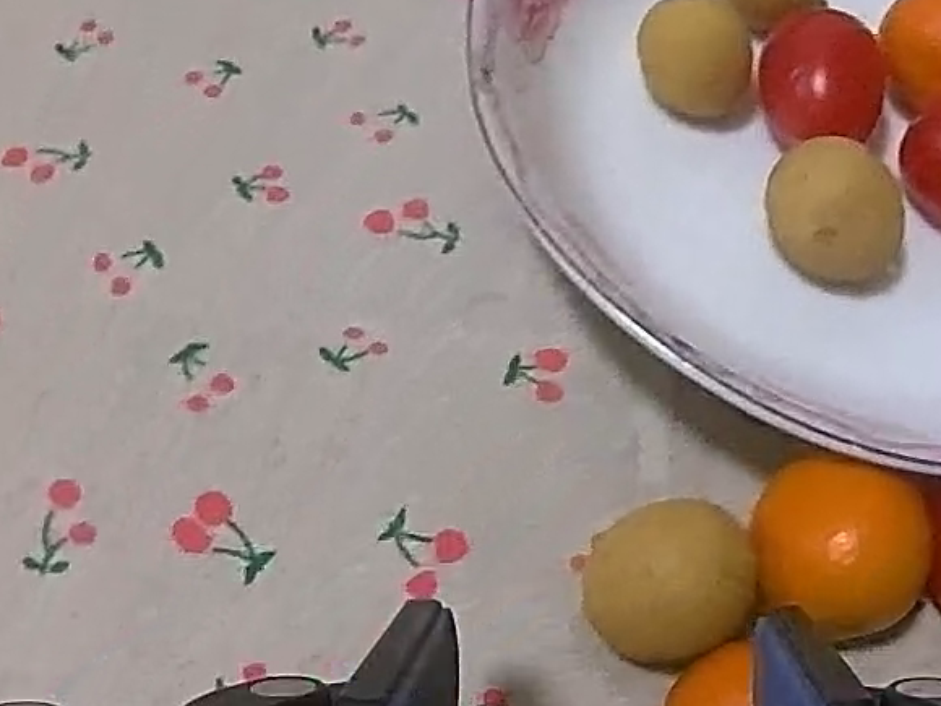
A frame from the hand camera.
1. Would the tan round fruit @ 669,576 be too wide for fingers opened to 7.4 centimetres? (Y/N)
N
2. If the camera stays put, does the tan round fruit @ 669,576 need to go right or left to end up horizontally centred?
Left
